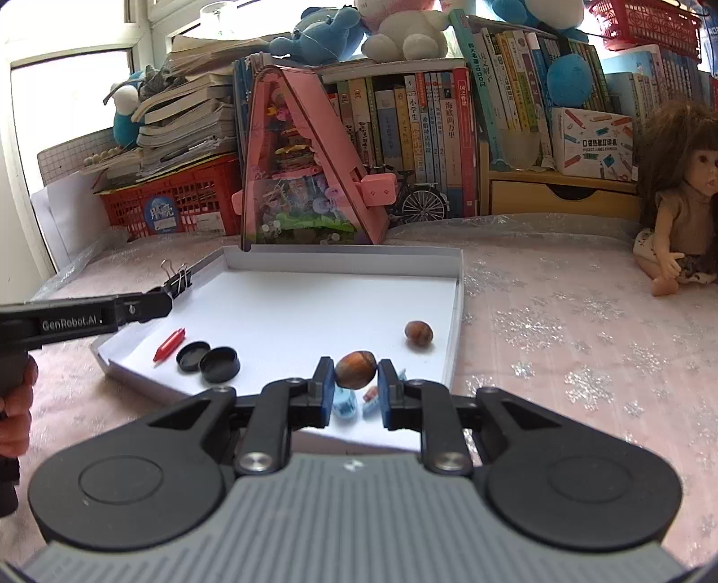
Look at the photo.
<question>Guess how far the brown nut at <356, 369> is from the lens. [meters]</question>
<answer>0.139m.</answer>
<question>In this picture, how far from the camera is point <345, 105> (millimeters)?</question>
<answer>446mm.</answer>
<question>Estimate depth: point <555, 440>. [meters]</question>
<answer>0.056m.</answer>
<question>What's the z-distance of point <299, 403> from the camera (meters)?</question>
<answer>0.091m.</answer>
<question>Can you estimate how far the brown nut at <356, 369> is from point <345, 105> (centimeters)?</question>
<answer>43.4cm.</answer>
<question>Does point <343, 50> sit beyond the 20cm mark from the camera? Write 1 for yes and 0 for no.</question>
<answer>1</answer>
